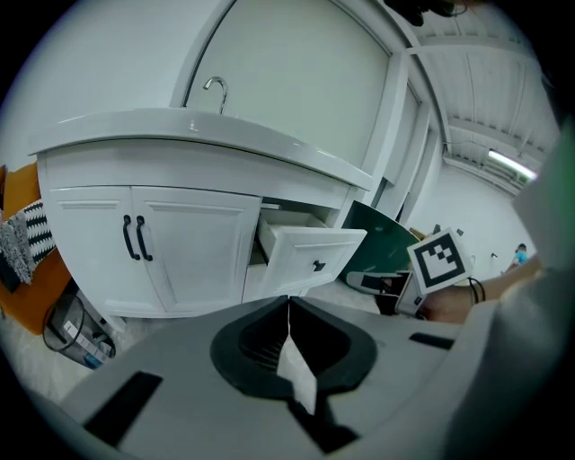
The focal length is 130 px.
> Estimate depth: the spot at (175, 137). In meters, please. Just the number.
0.164
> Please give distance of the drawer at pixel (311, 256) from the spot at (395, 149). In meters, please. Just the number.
2.112
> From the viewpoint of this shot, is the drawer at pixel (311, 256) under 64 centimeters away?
Yep.
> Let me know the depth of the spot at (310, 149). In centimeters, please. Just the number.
27.2
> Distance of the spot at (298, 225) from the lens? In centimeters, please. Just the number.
55.6
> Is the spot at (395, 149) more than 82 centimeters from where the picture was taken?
Yep.
